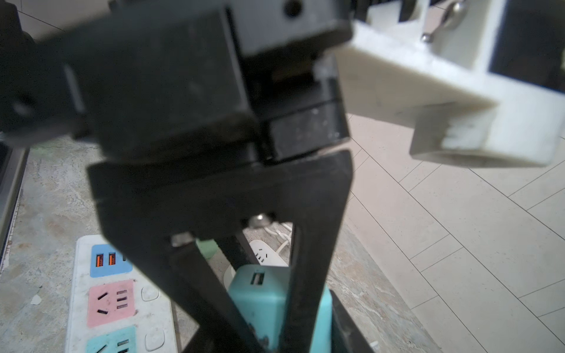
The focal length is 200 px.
**Question:** left/right + up/down from the tool axis to the white power strip at x=126, y=321
**Answer:** Left 13.4 cm, down 9.7 cm.

**Question:** How far does the hand have to reach forward to get level with the blue socket block at x=109, y=262?
**Answer:** 9.4 cm.

**Question:** By how much should the gripper move forward to bring its tips level with the white power strip at x=126, y=321?
**Answer:** 5.3 cm.

**Question:** can u tell if the blue socket block at x=109, y=262 is left or right of gripper
**Answer:** Left.

